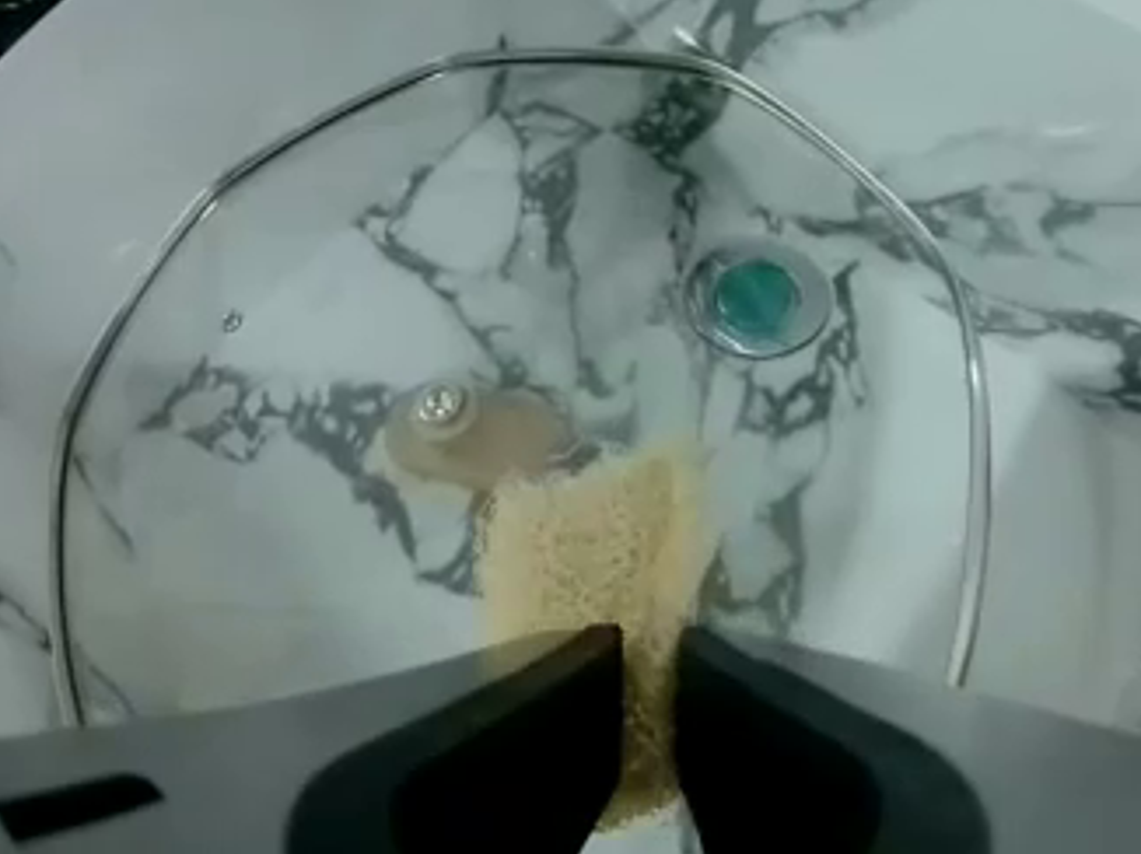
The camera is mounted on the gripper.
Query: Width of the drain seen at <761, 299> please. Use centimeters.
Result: roughly 5.8 centimeters
